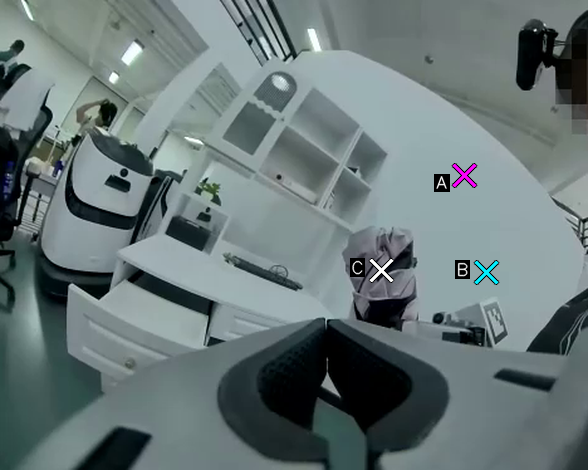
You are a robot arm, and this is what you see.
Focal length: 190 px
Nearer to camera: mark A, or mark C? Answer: Mark C.
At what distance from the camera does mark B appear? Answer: 88.4cm.
